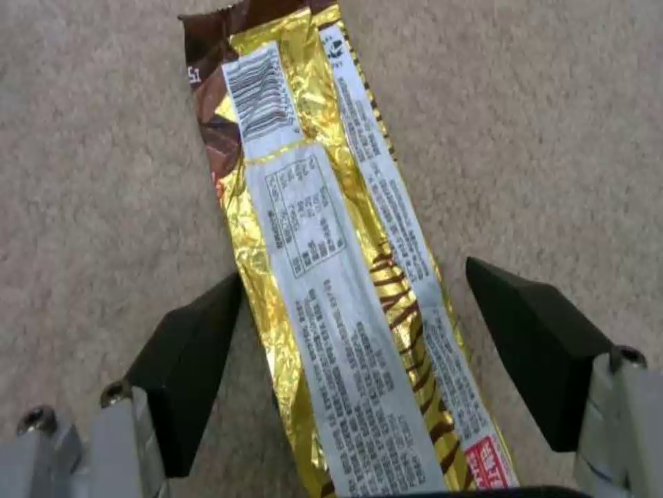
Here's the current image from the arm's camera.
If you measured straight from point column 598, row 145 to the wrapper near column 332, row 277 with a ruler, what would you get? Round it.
~14 centimeters

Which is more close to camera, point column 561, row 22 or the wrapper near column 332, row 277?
the wrapper near column 332, row 277

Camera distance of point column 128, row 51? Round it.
~14 centimeters

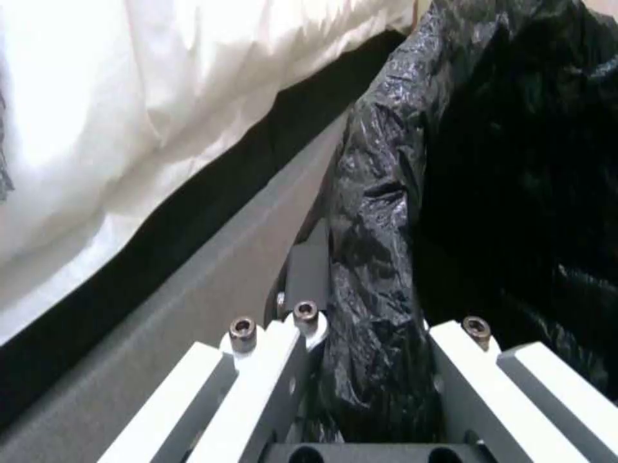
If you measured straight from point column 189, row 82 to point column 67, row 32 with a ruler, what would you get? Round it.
~11 centimeters

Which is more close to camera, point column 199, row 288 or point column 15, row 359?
point column 15, row 359

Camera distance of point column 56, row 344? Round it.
~28 centimeters

